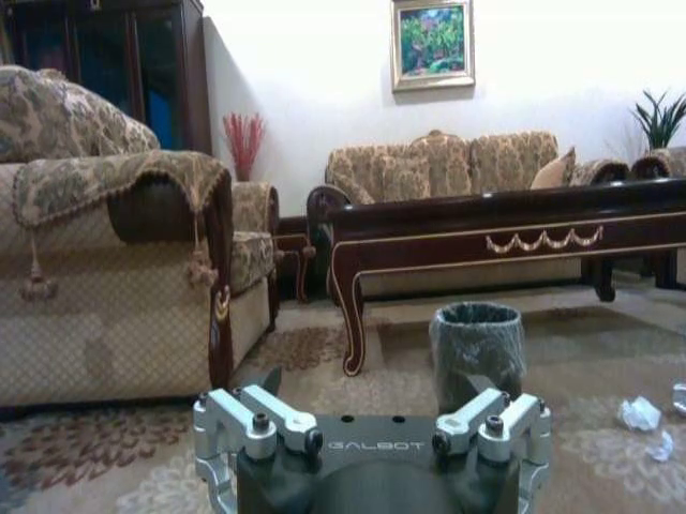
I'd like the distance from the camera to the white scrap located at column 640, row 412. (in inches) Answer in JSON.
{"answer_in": 35.0}
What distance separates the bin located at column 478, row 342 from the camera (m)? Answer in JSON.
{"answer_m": 0.822}
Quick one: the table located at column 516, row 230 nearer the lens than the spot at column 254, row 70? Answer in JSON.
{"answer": true}
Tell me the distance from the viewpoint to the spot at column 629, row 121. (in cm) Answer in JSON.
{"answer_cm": 321.0}
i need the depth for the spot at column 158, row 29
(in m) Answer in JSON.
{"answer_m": 2.934}
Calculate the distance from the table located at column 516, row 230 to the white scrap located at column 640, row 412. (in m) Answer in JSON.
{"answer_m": 0.593}
